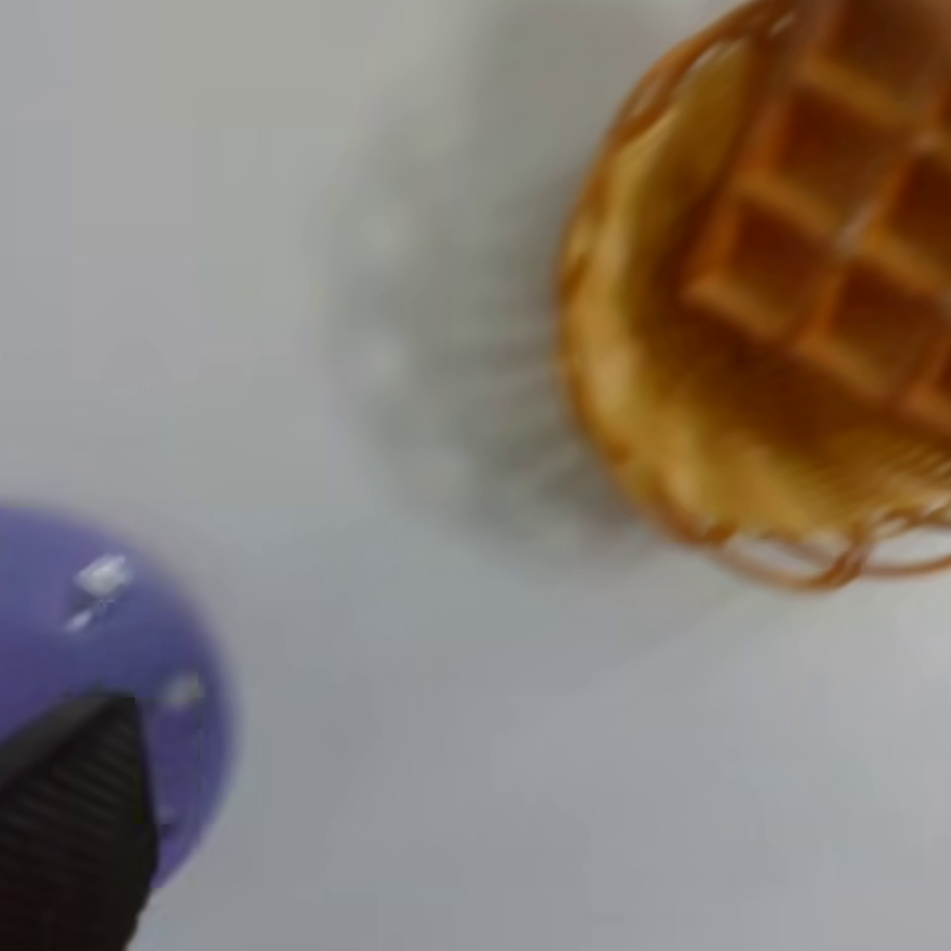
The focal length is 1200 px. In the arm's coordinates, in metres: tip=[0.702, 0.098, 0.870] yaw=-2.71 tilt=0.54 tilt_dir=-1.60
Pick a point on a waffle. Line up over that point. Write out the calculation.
Waffle: at (876, 260)
Where the gripper would land: (443, 676)
Offset right in the picture ≈ 0.063 m
Offset up in the picture ≈ 0.072 m
Picture right, in the arm's axes = (cos(yaw), sin(yaw)) = (cos(-2.71), sin(-2.71)) = (-0.908, -0.418)
Picture up, in the arm's axes = (-sin(yaw), cos(yaw)) = (0.418, -0.908)
Move = offset right × picture right + offset up × picture up = 0.063 × (-0.908, -0.418) + 0.072 × (0.418, -0.908) = (-0.027, -0.092) m
New position = tip + move = (0.702, 0.098) + (-0.027, -0.092) = (0.675, 0.006) m
Length of the move = √((-0.027)² + (-0.092)²) = 0.096 m
Lined up to begin with (within 0.02 m)? 0.096 ≥ 0.02, so no
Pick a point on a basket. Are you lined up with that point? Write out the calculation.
Basket: at (629, 397)
Where the gripper would land: (443, 676)
Offset right in the picture ≈ 0.032 m
Offset up in the picture ≈ 0.055 m
Picture right, in the arm's axes = (cos(yaw), sin(yaw)) = (cos(-2.71), sin(-2.71)) = (-0.908, -0.418)
Picture up, in the arm's axes = (-sin(yaw), cos(yaw)) = (0.418, -0.908)
Move = offset right × picture right + offset up × picture up = 0.032 × (-0.908, -0.418) + 0.055 × (0.418, -0.908) = (-0.006, -0.063) m
New position = tip + move = (0.702, 0.098) + (-0.006, -0.063) = (0.696, 0.035) m
Length of the move = √((-0.006)² + (-0.063)²) = 0.063 m
Lined up (within 0.02 m)? 0.063 ≥ 0.02, so no
